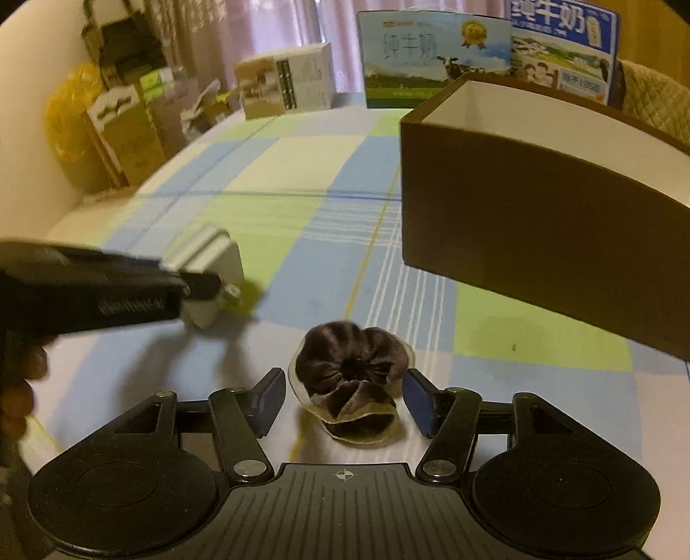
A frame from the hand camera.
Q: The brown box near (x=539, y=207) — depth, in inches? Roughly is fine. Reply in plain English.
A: Seen from the camera, the brown box near (x=539, y=207) lies at a depth of 6 in.
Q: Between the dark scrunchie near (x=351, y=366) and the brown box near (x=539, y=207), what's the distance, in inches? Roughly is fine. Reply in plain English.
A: The distance of the dark scrunchie near (x=351, y=366) from the brown box near (x=539, y=207) is about 6 in.
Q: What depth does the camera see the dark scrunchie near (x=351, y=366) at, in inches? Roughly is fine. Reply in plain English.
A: The photo places the dark scrunchie near (x=351, y=366) at a depth of 5 in.
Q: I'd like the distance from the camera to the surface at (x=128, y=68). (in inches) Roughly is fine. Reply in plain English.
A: The photo places the surface at (x=128, y=68) at a depth of 45 in.
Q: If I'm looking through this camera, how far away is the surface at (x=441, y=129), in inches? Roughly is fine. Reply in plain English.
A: The depth of the surface at (x=441, y=129) is 6 in.
